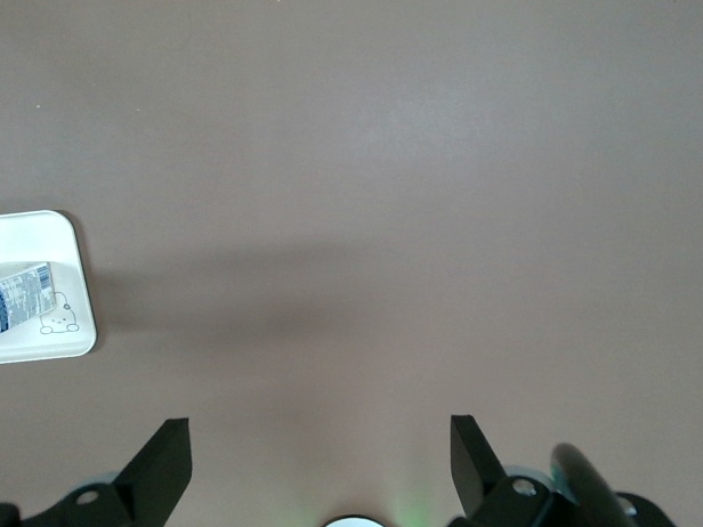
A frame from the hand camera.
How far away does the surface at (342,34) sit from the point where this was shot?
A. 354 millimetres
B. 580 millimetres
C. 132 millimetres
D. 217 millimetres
B.
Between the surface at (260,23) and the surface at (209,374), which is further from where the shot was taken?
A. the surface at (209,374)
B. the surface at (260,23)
A.
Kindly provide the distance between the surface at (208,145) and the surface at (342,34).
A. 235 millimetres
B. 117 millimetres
A.
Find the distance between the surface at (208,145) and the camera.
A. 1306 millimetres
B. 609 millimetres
B.
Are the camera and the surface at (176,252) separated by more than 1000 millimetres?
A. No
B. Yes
A.
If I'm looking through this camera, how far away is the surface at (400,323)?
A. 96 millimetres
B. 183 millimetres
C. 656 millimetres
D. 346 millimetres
C.
